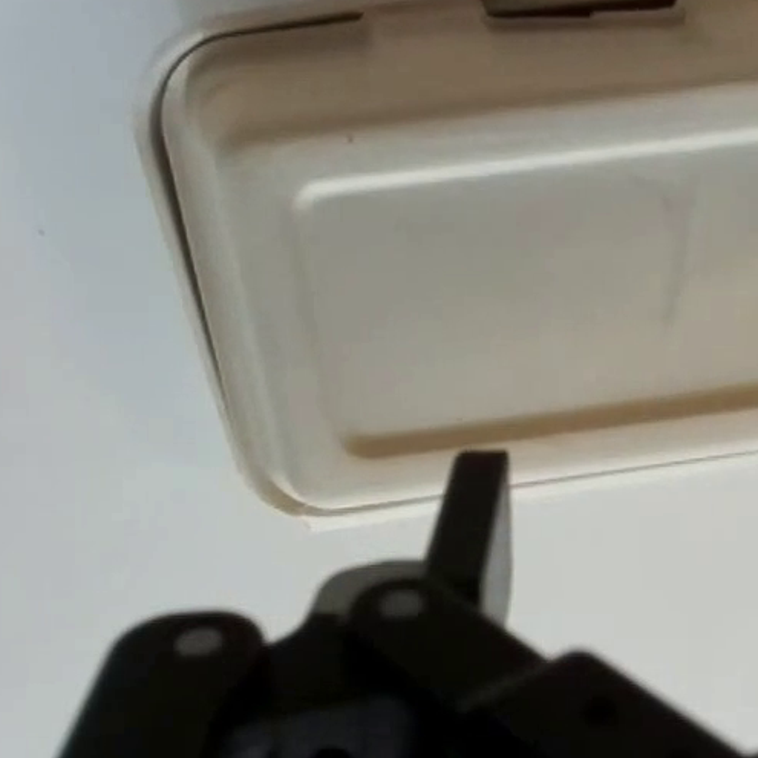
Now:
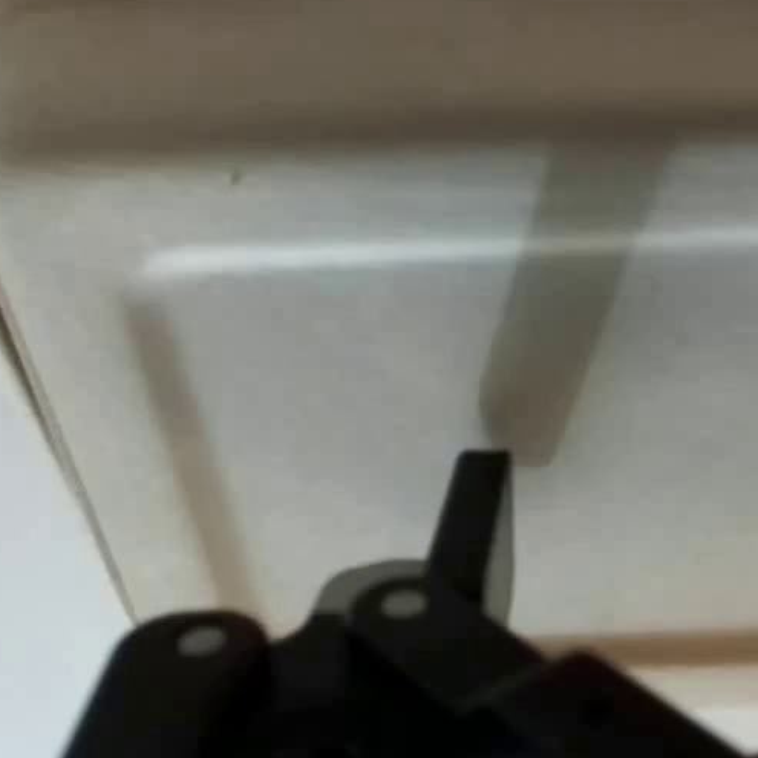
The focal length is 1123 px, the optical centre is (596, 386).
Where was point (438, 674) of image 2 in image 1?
on the gripper
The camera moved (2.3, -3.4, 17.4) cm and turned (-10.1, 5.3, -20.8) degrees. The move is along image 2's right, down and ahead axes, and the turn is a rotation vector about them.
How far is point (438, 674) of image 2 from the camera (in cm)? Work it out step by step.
Match in image 1: it moves with the camera, so can't triangulate
Estimated depth ≈ 10.3 cm
